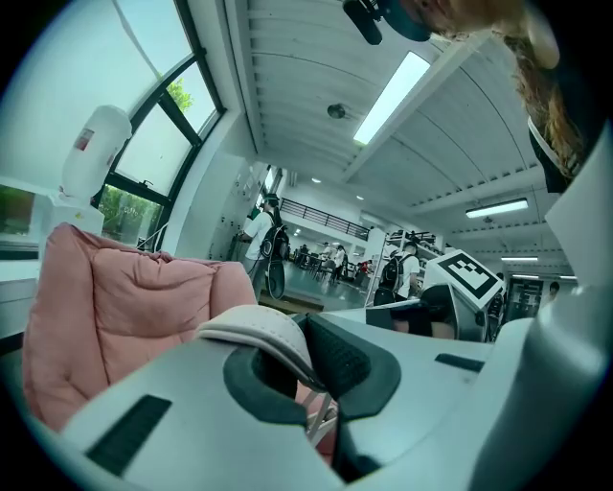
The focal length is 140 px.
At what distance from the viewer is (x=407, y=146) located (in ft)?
5.584

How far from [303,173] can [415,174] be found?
7.322 ft

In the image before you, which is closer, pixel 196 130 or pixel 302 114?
pixel 196 130

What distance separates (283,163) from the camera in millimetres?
2914

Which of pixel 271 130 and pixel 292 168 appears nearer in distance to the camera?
pixel 271 130

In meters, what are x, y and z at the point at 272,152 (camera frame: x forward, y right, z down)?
(2.874, -0.711, -1.971)

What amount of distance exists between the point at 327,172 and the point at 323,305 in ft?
8.962

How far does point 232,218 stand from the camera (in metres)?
1.848

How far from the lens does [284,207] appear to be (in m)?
4.238

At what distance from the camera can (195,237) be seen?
1473 millimetres

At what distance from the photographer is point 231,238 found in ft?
6.619

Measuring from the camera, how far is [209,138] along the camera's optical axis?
4.983 feet

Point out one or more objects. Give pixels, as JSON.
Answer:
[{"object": "cream strap", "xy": [261, 330]}]

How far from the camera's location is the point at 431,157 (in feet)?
5.473

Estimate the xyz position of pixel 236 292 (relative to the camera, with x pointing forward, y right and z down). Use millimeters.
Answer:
(493, -253, 186)

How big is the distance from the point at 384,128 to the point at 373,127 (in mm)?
281

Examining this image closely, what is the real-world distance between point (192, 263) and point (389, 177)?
3319mm

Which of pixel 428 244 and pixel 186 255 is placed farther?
pixel 428 244
